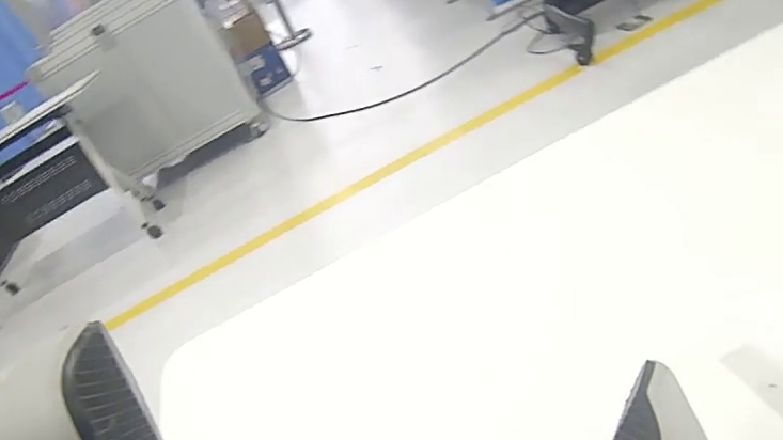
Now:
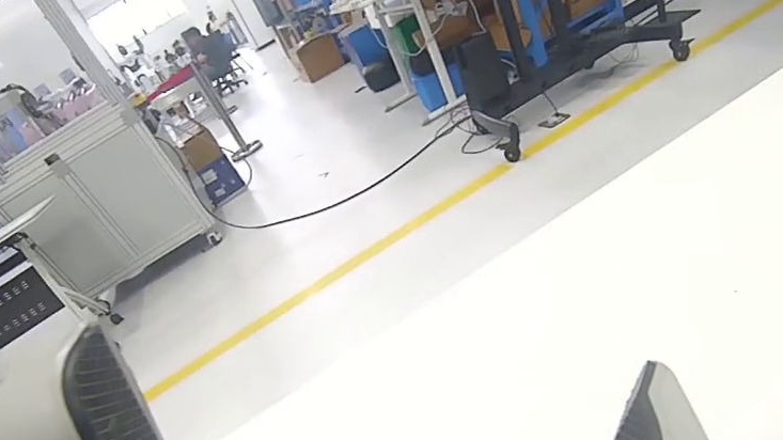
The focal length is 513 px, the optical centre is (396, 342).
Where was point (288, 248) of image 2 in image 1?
[336, 142]
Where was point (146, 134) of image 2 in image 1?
[195, 9]
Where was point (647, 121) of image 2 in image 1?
[738, 31]
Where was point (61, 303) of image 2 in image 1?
[106, 183]
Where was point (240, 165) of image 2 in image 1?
[288, 53]
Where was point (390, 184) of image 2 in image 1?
[447, 82]
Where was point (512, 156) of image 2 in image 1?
[583, 59]
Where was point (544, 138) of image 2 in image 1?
[620, 42]
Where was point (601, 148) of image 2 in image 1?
[683, 57]
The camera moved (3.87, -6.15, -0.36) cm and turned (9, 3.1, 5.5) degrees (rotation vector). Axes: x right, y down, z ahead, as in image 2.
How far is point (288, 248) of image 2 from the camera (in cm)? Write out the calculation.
Same point in image 1: (336, 142)
Lens distortion: small
Without the rotation = (336, 142) rotated by (-9, -3.1, -5.5) degrees = (297, 236)
Parallax in y = 236 - 248 = -12 px
Pixels from centre = 236 - 342 = -106 px
Depth = (focal length · move down - pixels from centre · move ahead) / parallax = (513 · (-6.15) - (-106) · (-0.36)) / (-12) = (-3154.95 - 38.16) / (-12) = -3193.11 / (-12) = 266.1 cm
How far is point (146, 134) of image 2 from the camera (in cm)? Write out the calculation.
Same point in image 1: (195, 9)
Lens distortion: too large to triangulate
Depth by eye ≈ 276.3 cm
